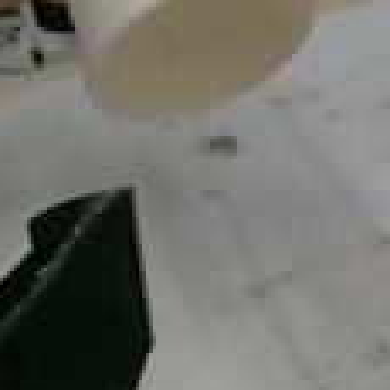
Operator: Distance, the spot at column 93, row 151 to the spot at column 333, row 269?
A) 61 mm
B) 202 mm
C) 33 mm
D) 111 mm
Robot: B) 202 mm
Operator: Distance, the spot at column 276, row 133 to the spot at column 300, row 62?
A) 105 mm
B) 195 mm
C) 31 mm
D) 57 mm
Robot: A) 105 mm
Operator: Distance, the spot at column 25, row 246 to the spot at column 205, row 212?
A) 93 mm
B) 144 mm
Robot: A) 93 mm
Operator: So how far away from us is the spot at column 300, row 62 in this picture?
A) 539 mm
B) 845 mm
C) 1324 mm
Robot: A) 539 mm
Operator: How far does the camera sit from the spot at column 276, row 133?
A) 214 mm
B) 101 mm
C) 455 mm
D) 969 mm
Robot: C) 455 mm
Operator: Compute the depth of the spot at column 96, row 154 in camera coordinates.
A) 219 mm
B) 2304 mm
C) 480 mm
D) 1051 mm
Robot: C) 480 mm
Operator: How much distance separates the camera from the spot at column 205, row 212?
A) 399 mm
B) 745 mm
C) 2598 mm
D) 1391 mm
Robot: A) 399 mm
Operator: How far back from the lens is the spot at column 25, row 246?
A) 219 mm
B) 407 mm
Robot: B) 407 mm
